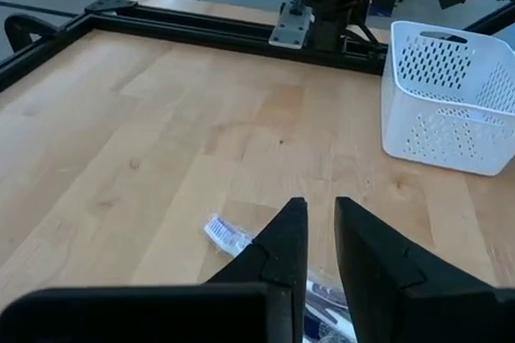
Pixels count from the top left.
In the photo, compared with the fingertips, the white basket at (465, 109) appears higher.
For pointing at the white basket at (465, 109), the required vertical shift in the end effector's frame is down.
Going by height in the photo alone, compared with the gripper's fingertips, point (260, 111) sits higher.
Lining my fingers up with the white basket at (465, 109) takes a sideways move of 0.154 m to the right.
